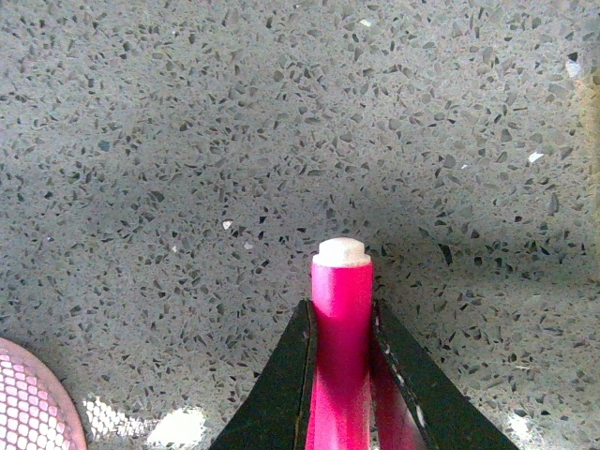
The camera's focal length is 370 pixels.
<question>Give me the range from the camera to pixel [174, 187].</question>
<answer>Around 10.9 centimetres.</answer>
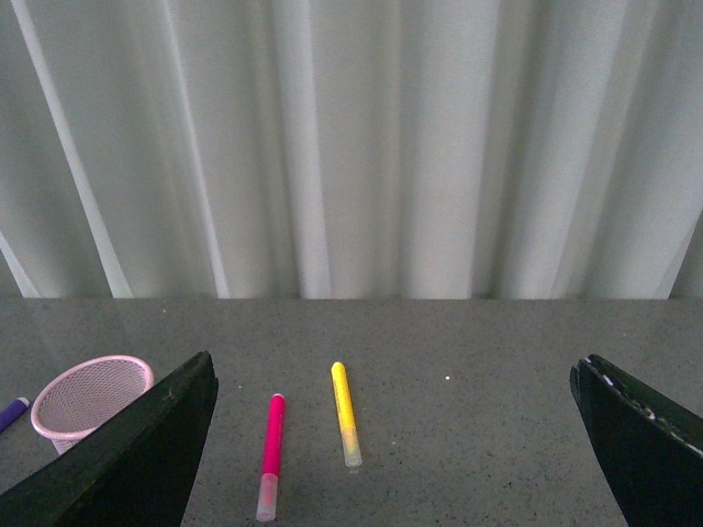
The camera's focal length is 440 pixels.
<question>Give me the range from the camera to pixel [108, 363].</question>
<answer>Around 38.8 centimetres.</answer>
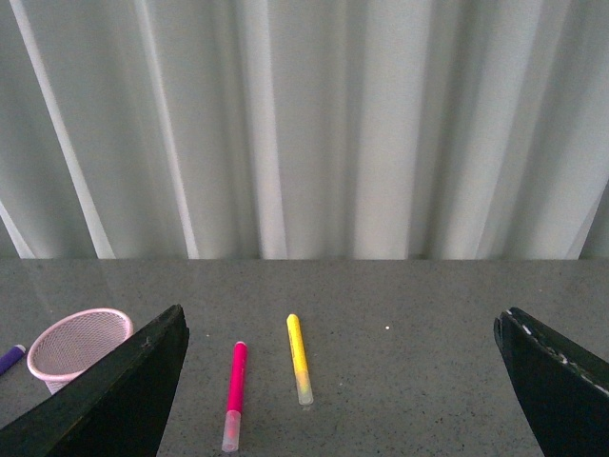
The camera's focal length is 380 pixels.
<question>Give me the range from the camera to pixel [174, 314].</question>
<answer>Around 9.2 centimetres.</answer>
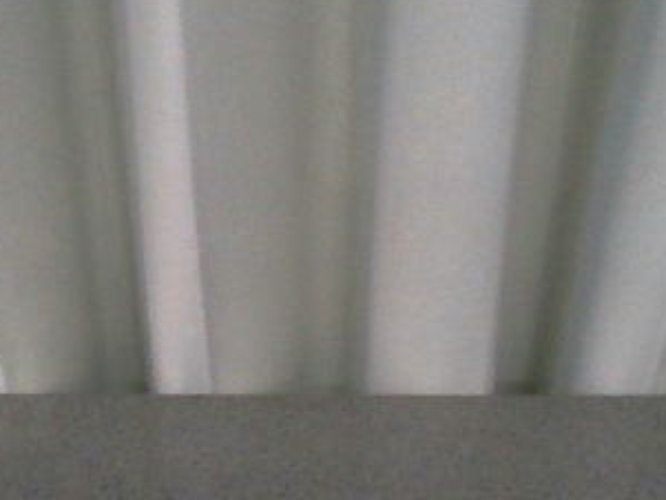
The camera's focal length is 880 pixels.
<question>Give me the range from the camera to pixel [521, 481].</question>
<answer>Around 56.0 centimetres.</answer>
